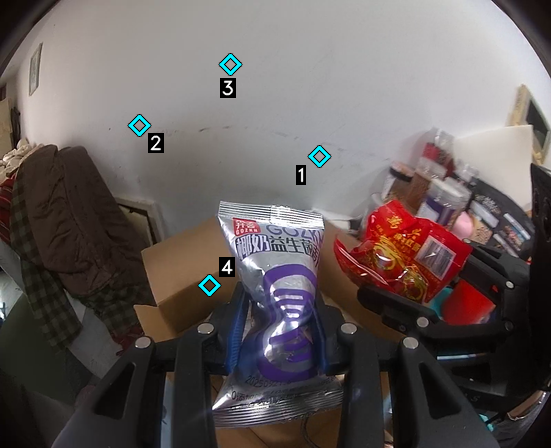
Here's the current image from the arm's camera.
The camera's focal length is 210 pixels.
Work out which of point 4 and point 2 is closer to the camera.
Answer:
point 4
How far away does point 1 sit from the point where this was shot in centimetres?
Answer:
45.5 centimetres
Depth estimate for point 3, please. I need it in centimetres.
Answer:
36.1 centimetres
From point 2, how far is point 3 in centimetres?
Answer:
35.2 centimetres
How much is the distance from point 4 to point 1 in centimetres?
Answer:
36.6 centimetres
